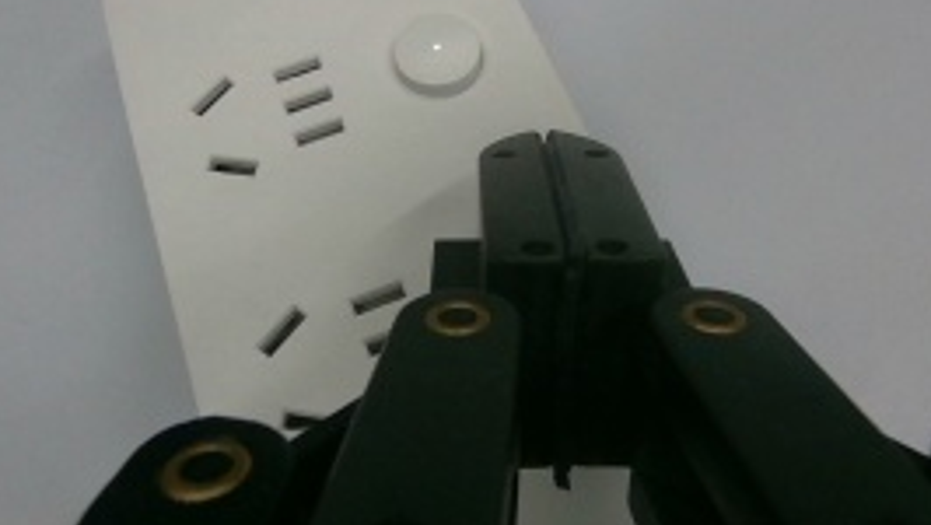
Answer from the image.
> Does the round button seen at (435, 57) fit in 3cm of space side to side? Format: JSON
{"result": true}
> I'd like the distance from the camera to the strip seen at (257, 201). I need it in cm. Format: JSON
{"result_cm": 12}
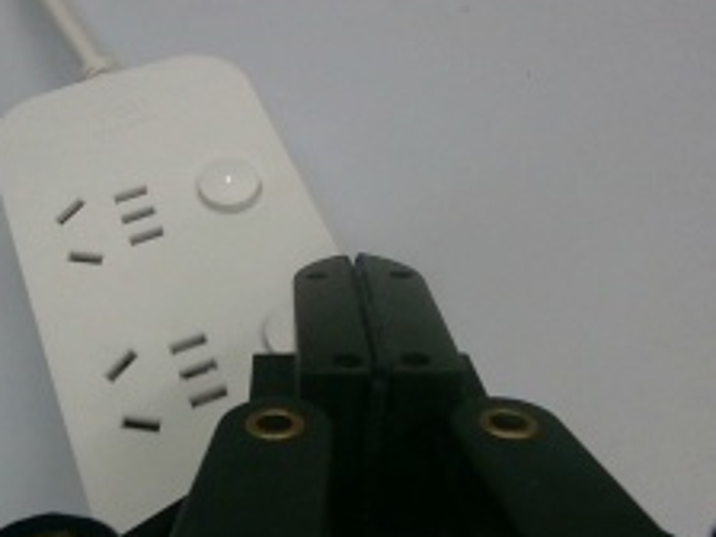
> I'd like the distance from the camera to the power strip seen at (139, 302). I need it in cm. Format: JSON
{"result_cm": 15}
